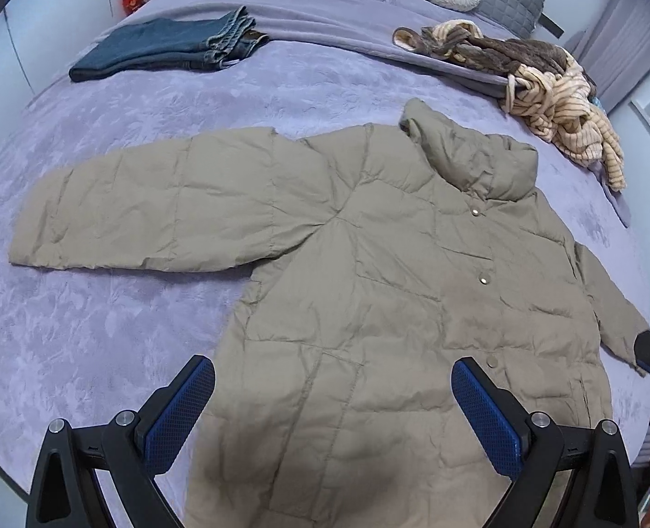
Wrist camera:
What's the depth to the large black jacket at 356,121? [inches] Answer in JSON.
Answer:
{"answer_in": null}
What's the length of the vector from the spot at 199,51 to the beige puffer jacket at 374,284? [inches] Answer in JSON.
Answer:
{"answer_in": 19.4}
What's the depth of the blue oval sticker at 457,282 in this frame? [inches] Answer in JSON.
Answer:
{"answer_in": null}
